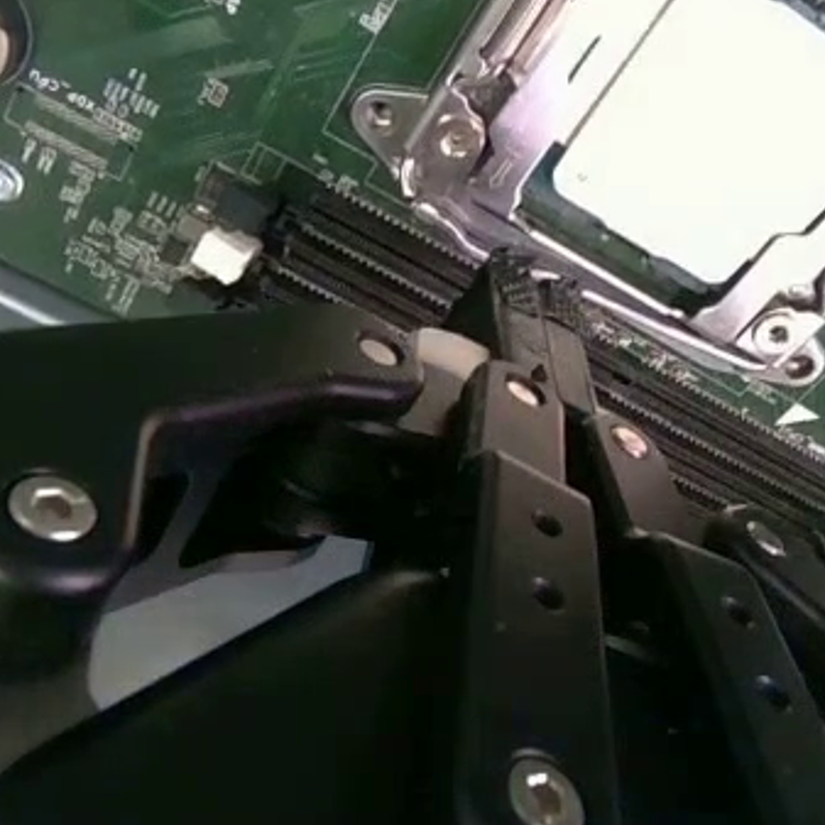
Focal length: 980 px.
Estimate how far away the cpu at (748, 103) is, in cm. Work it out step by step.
Actual span ≈ 4.3 cm
Opposite edges: (644, 249), (808, 20)
Span in the image = √((808 − 644)² + (249 − 20)²) = 282 px
Depth = focal length × actual span / span in the image = 980 × 4.3 / 282 = 14.9 cm
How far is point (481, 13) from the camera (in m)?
0.15
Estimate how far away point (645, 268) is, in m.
0.17
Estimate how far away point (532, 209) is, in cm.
16.9
